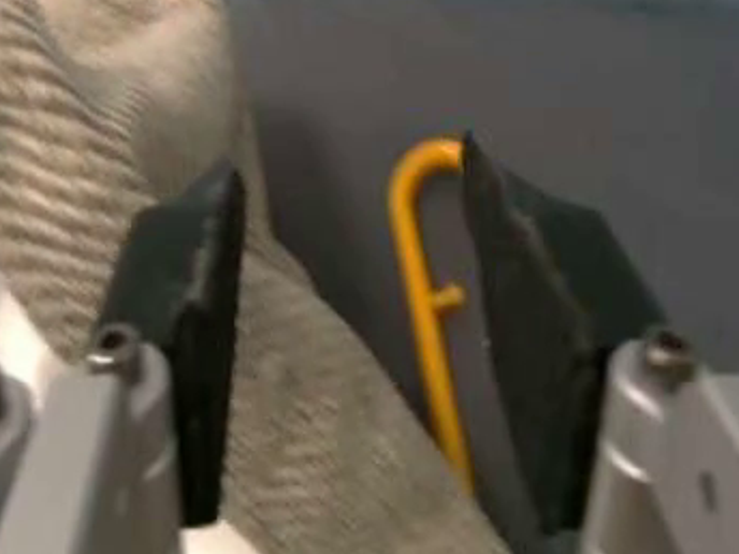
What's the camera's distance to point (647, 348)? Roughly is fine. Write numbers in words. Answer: Nine centimetres
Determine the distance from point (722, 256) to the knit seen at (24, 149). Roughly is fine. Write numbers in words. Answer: Thirty-two centimetres
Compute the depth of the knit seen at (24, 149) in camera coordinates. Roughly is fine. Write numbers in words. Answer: Thirteen centimetres
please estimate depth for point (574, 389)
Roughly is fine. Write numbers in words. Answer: Ten centimetres
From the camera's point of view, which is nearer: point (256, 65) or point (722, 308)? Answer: Point (722, 308)
